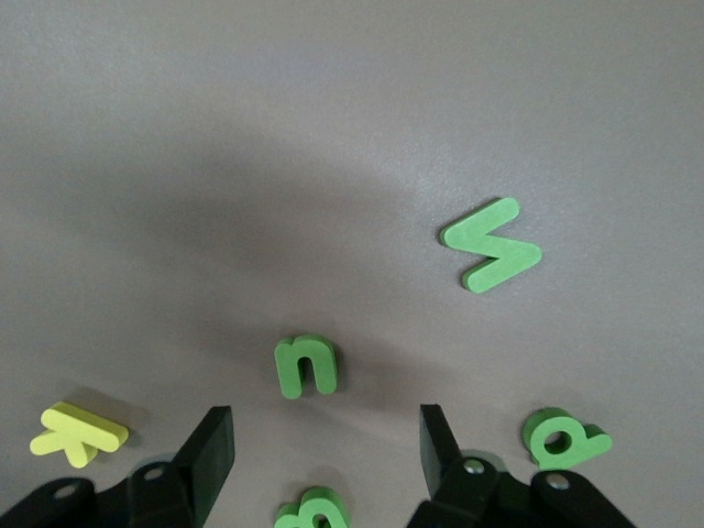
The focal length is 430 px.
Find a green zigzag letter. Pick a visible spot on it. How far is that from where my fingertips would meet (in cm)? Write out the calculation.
Where the fingertips would meet: at (326, 420), depth ≈ 16.4 cm
Green zigzag letter: at (512, 257), depth ≈ 16.7 cm
Forward = object depth - fingertip depth = 16.7 - 16.4 = 0.3 cm
Right of the fingertips ≈ 7.3 cm
Down from the fingertips ≈ -6.3 cm
Straight-line distance = √(forward² + right² + down²) = √(0.3² + 7.3² + (-6.3)²) = 9.6 cm
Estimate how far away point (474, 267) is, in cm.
17.3
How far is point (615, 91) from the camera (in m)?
0.165
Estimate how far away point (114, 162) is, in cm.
16.7
